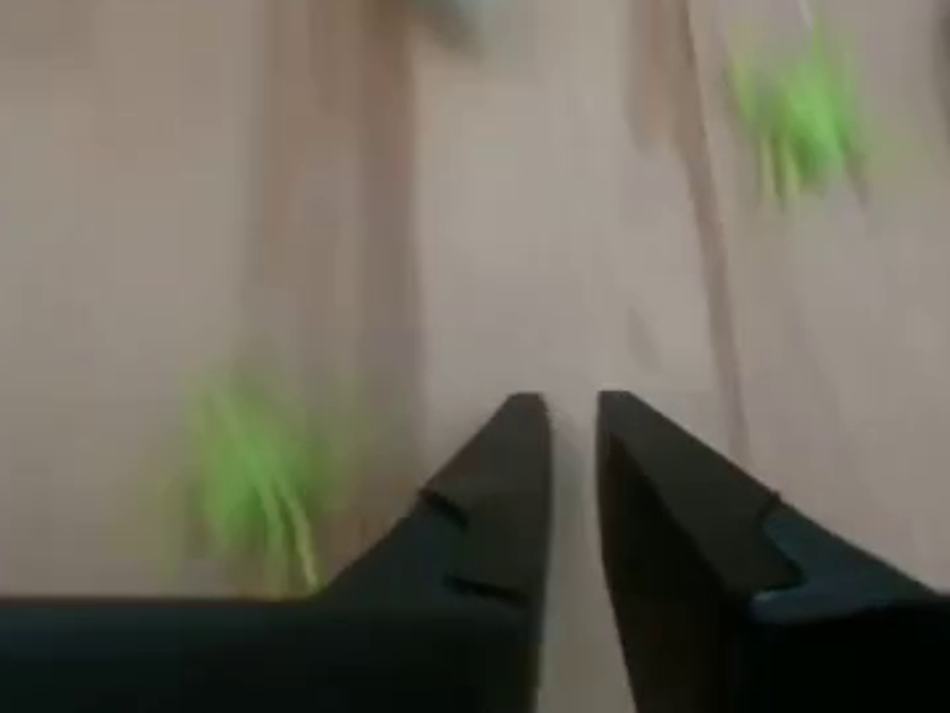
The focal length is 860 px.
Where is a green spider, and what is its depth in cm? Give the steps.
Location: (267, 476)
Opposite edges: (261, 573), (266, 389)
Apparent size = sqrt((266 - 261)^2 + (573 - 389)^2) = 184 px
Physical size ≈ 2.4 cm
Depth = focal length * physical size / apparent size = 860 * 2.4 / 184 = 11.2 cm
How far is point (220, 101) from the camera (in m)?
0.125
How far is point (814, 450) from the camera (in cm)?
12.8
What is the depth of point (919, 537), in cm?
12.7
